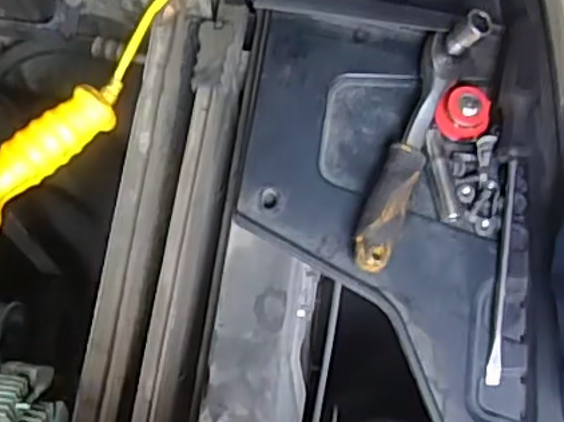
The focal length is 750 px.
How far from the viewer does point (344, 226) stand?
19.22 inches

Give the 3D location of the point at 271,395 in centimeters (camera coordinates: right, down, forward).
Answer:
(-0.6, 11.6, 46.7)

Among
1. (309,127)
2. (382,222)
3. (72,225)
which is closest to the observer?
(382,222)

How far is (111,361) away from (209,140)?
16.1cm

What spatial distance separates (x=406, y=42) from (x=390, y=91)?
0.04 metres

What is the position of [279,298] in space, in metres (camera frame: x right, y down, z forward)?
(-0.001, 0.056, 0.478)

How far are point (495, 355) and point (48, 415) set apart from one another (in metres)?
0.47

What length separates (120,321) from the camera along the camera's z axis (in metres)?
0.47

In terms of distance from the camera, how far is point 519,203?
1.650 feet

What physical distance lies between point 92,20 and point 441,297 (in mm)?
495

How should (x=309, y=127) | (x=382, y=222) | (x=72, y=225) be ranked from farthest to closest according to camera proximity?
(x=72, y=225) → (x=309, y=127) → (x=382, y=222)

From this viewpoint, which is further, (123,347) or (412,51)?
(412,51)

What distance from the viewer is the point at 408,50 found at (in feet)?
1.74

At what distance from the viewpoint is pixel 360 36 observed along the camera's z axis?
1.752 feet

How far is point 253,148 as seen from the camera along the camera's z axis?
502mm

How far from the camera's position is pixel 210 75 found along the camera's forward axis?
20.22 inches

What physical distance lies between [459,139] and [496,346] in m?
0.14

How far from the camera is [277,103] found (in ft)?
1.66

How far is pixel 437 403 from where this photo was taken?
18.15 inches

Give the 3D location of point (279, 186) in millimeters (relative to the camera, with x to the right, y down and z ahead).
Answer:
(-1, -16, 496)

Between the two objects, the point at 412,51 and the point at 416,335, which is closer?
the point at 416,335

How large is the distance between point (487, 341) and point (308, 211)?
0.471ft
